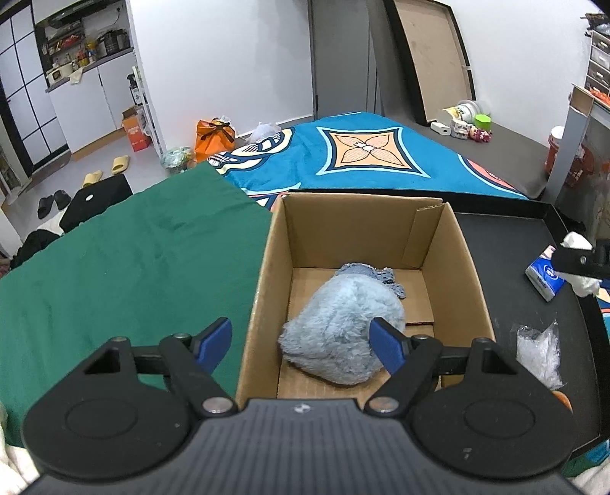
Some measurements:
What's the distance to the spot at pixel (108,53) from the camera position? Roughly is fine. The spot at pixel (108,53) sits about 1.52 meters away.
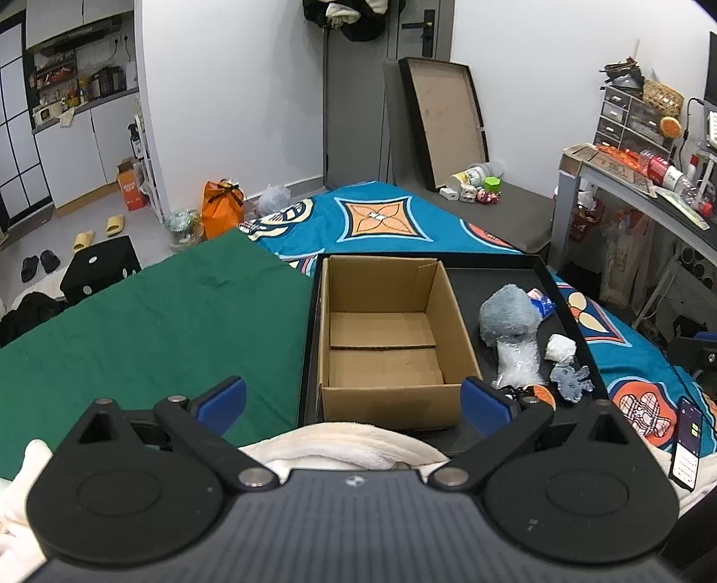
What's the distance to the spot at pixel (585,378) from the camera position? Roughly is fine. The spot at pixel (585,378) sits about 0.38 meters away.
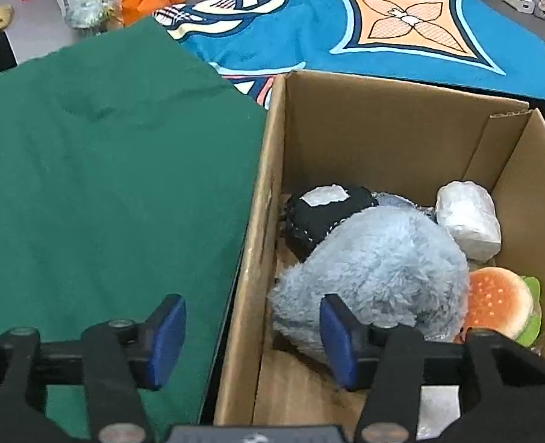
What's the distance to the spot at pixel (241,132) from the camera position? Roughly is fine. The spot at pixel (241,132) sits about 0.36 meters away.
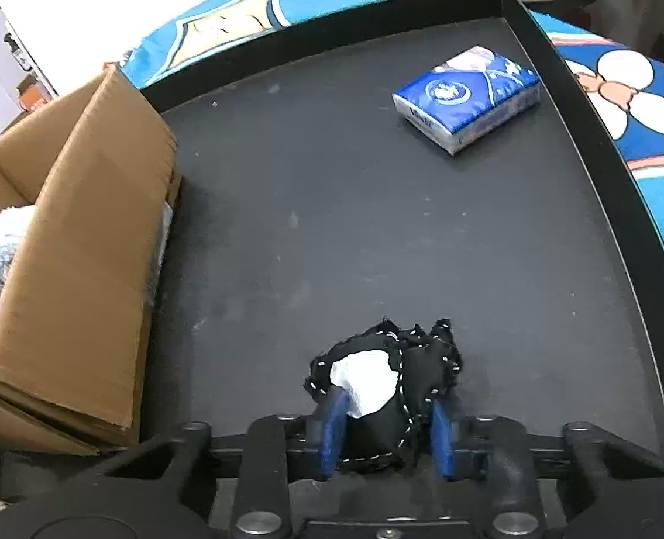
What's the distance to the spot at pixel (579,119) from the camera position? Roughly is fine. The spot at pixel (579,119) sits about 0.19 meters away.
